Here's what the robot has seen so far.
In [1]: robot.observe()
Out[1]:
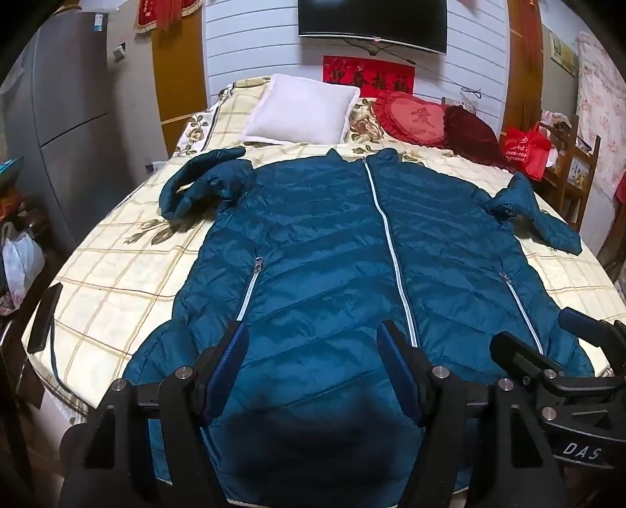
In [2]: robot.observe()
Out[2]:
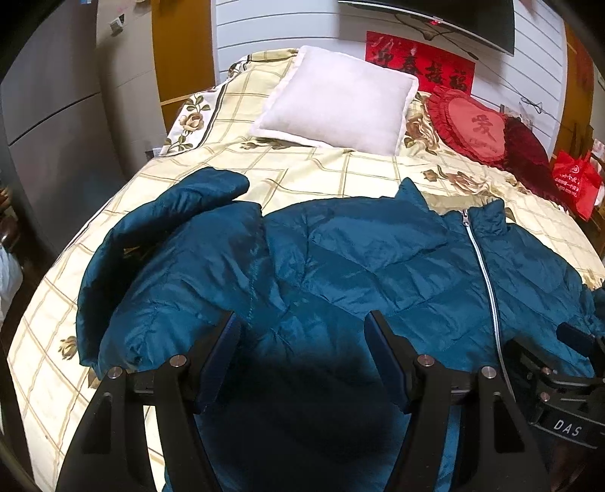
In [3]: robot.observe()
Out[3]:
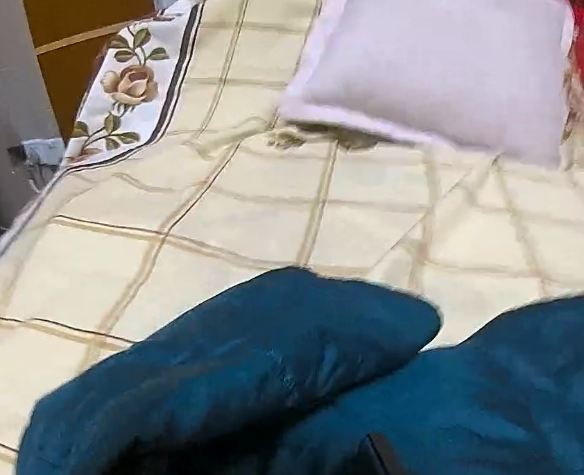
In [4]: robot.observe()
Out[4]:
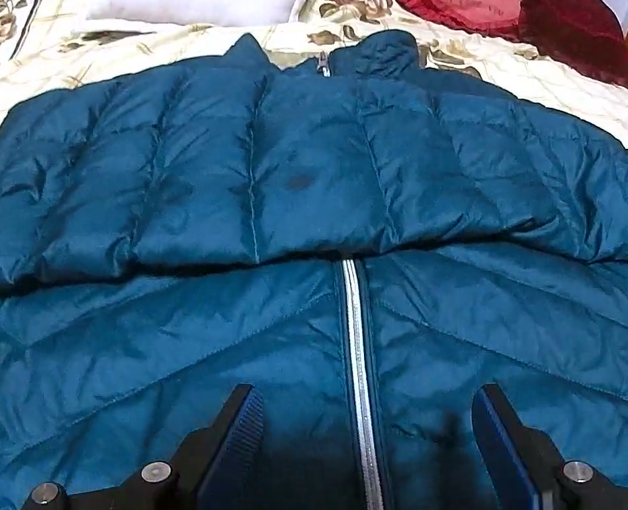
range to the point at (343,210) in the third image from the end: 265 mm.
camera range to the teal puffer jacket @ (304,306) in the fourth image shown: 171 mm.
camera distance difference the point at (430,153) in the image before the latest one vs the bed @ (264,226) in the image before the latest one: 117 mm.
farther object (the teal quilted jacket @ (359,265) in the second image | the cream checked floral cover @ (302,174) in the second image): The cream checked floral cover.
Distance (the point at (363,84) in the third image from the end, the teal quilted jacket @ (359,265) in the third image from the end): 552 mm.
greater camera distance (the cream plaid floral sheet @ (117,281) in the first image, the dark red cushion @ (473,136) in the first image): The dark red cushion.
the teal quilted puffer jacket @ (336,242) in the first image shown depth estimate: 314 mm.
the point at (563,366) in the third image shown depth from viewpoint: 194 mm.
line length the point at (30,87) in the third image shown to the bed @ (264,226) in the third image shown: 980 mm.
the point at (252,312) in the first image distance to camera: 241 mm.
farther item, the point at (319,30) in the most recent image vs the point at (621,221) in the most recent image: The point at (319,30) in the most recent image.
